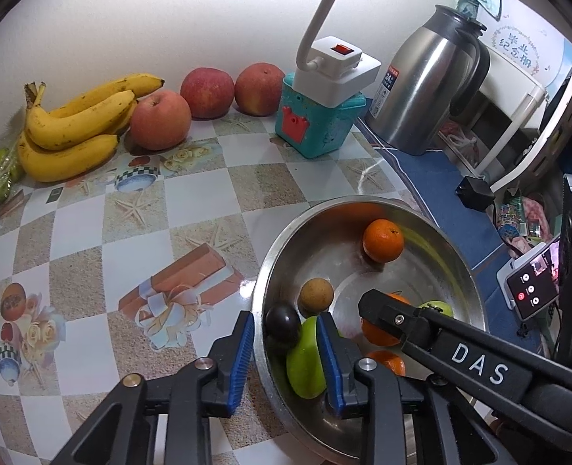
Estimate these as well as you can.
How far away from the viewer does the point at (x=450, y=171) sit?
about 37.5 cm
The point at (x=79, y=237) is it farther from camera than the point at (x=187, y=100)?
no
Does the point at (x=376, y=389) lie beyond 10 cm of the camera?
no
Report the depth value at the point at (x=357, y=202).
about 21.6 cm
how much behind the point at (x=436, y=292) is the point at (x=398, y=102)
about 9.3 cm
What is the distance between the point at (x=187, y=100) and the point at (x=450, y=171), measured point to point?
about 45.1 cm
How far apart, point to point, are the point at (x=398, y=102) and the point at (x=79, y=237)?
about 44.3 cm
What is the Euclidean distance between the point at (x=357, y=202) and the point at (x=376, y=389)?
about 17.7 cm
